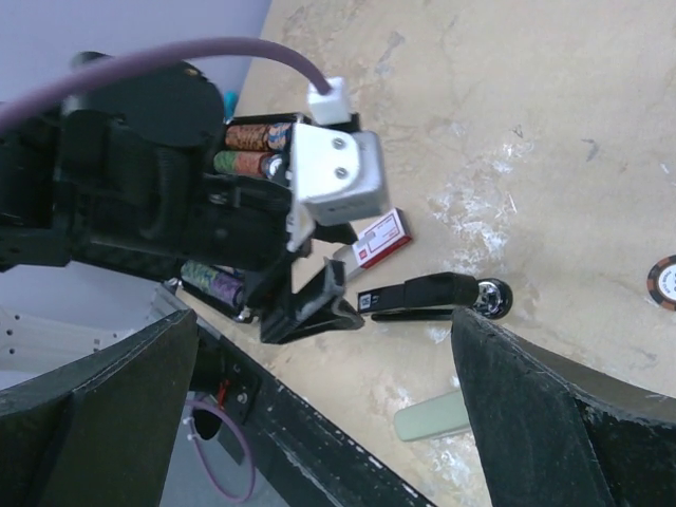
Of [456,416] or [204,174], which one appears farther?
[456,416]

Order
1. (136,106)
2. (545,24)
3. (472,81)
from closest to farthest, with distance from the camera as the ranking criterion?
(136,106) < (545,24) < (472,81)

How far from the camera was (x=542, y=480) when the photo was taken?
8.5 cm

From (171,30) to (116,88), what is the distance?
707mm

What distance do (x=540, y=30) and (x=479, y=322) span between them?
420mm

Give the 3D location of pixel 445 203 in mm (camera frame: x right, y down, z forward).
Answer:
(109, -51, 471)

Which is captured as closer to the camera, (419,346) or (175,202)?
(175,202)

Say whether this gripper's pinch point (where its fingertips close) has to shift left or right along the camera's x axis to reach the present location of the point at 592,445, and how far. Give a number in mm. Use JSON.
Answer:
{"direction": "right", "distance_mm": 44}

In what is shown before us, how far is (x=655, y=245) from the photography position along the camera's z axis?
0.335 m

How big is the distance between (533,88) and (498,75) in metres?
0.045

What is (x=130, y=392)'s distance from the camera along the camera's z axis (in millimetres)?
97

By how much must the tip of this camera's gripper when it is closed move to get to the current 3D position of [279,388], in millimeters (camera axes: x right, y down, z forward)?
(-69, 144, 434)

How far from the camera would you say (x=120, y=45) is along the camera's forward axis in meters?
0.748

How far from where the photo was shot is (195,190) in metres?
0.245

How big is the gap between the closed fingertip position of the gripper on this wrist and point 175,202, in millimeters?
128

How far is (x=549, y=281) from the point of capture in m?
0.382

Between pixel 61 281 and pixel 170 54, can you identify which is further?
pixel 61 281

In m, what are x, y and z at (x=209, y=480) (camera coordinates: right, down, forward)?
(-0.182, 0.320, 0.635)

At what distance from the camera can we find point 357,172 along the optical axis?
0.743ft

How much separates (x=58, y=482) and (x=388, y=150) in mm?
508

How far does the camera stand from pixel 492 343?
11.1cm

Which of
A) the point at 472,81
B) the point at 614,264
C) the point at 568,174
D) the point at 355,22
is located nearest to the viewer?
the point at 614,264

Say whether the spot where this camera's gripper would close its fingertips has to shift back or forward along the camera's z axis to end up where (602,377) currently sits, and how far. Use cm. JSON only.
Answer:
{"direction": "back", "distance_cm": 6.0}

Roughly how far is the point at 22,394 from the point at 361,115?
55.5 centimetres

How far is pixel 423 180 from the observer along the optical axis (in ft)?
1.631

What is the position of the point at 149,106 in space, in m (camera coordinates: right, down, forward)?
(-0.082, -0.064, 0.197)

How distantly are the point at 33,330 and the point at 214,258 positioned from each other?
29.6 centimetres
